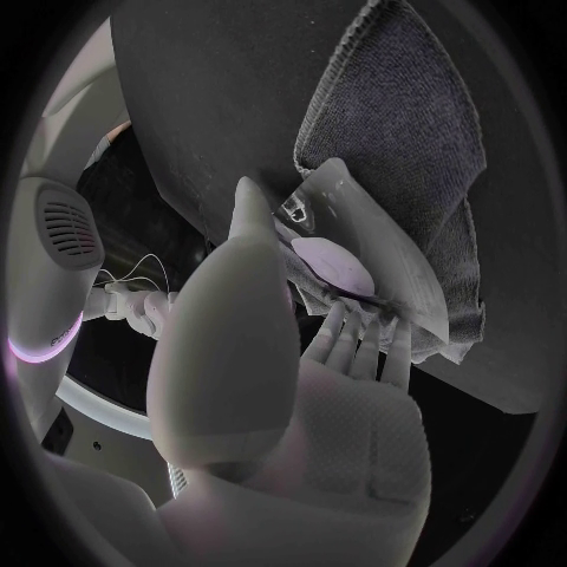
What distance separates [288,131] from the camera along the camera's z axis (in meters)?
0.083

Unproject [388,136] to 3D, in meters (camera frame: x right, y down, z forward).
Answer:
(0.047, -0.053, 0.052)

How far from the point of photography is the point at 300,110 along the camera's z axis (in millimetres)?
68

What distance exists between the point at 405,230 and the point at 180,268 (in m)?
1.407

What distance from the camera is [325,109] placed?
59 mm

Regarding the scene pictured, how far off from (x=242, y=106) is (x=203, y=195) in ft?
0.668

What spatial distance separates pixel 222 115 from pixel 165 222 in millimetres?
1279

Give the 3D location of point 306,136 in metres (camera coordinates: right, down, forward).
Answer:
(0.012, -0.067, 0.076)

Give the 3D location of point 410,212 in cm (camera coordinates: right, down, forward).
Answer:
(7.1, -3.2, 7.0)

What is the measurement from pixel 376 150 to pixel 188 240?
4.510 feet

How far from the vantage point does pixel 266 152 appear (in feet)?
0.350

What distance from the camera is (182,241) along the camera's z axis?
1.111 metres

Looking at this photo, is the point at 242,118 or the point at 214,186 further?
the point at 214,186

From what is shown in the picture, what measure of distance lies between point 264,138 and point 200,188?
7.48 inches

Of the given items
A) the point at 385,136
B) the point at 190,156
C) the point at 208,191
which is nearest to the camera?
the point at 385,136

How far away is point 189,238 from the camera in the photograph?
1140 millimetres

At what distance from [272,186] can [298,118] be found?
0.066m

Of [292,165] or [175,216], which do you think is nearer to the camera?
[292,165]

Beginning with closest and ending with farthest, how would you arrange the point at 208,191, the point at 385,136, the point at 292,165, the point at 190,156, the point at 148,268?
the point at 385,136 < the point at 292,165 < the point at 190,156 < the point at 208,191 < the point at 148,268

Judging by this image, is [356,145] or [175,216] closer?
[356,145]

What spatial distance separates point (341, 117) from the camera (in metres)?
0.058

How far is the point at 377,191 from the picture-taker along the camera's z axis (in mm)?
77

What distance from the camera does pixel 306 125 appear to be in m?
0.071
